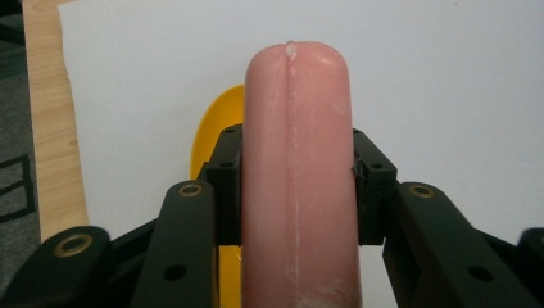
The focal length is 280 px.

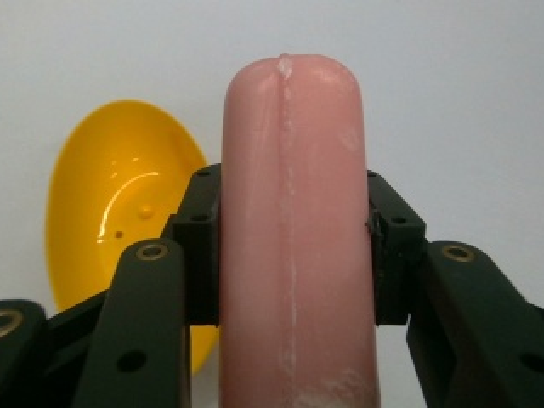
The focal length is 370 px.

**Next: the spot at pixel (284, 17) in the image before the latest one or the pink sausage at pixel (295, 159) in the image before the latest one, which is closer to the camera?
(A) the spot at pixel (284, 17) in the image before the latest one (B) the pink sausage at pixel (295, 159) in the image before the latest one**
(B) the pink sausage at pixel (295, 159) in the image before the latest one

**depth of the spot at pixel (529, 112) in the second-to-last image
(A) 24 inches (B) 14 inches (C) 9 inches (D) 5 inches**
(C) 9 inches

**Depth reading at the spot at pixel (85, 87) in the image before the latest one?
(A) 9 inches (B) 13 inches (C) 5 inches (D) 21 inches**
(A) 9 inches

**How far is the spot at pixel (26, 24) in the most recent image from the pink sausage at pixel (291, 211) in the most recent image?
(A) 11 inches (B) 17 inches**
(A) 11 inches

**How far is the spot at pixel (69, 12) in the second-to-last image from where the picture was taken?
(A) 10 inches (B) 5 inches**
(A) 10 inches

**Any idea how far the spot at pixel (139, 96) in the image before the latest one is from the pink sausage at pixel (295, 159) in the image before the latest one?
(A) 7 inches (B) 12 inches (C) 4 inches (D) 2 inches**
(A) 7 inches

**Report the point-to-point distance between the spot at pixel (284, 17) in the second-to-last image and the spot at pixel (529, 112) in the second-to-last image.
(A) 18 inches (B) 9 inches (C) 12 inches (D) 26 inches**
(B) 9 inches

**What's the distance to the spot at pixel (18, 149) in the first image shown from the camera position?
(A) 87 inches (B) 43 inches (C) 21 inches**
(B) 43 inches

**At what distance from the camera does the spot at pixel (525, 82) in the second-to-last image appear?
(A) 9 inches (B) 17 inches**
(A) 9 inches

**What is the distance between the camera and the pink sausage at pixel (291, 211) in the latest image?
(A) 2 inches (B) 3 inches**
(B) 3 inches

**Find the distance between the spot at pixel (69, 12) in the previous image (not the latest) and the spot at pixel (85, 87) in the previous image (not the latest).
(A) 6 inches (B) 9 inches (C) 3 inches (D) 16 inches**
(C) 3 inches

